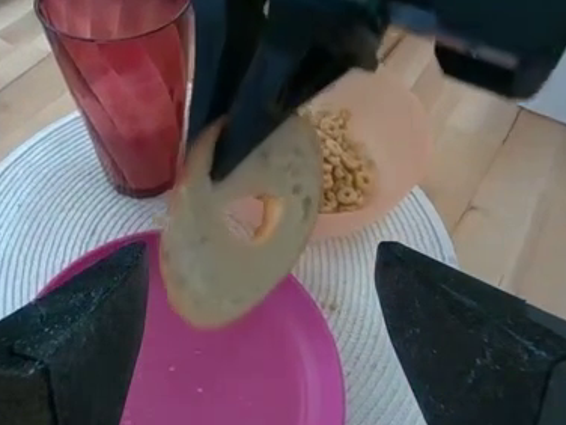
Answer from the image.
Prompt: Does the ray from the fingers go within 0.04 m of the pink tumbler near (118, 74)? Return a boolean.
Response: False

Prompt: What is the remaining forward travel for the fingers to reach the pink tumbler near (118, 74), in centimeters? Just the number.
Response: 18.0

